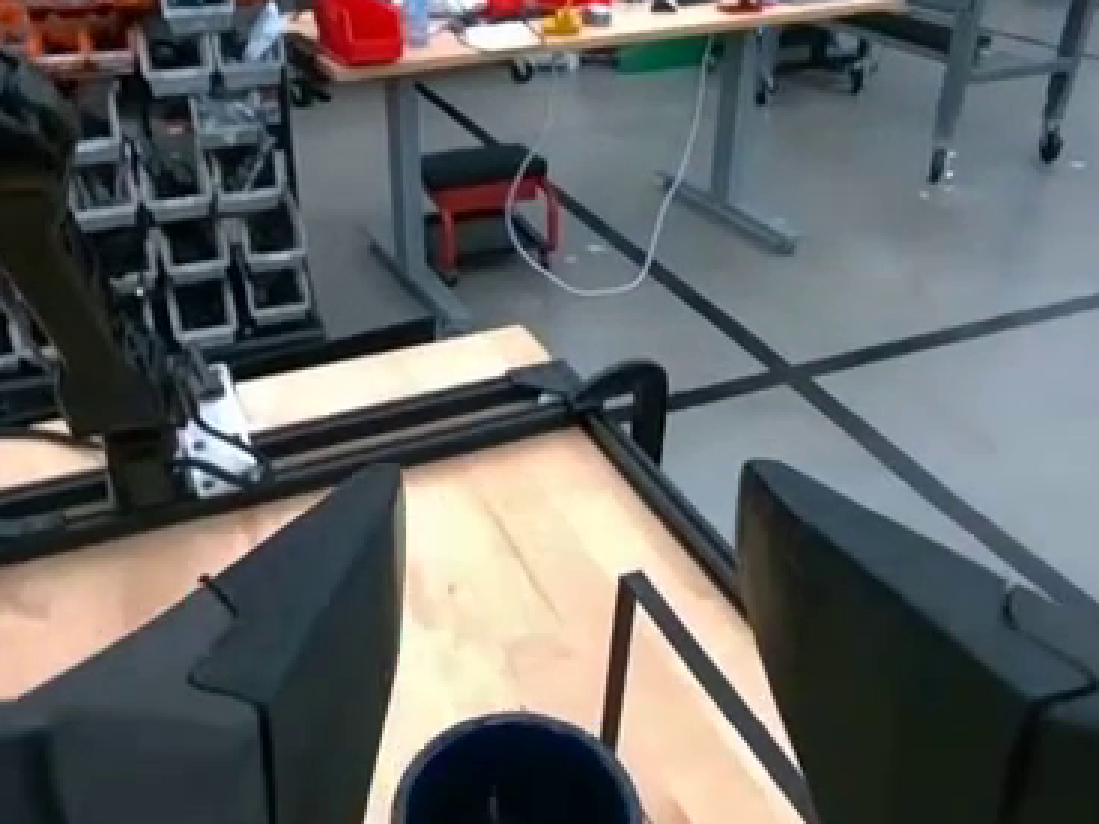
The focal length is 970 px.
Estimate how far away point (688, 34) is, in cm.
260.5
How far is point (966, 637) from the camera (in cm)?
6.5
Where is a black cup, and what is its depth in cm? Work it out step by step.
Location: (515, 798)
Endpoints: (398, 789), (634, 789)
Apparent size = 634 - 398 = 236 px
Real size ≈ 9.8 cm
Distance = focal length * real size / apparent size = 970 * 9.8 / 236 = 40.3 cm
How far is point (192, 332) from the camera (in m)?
2.355
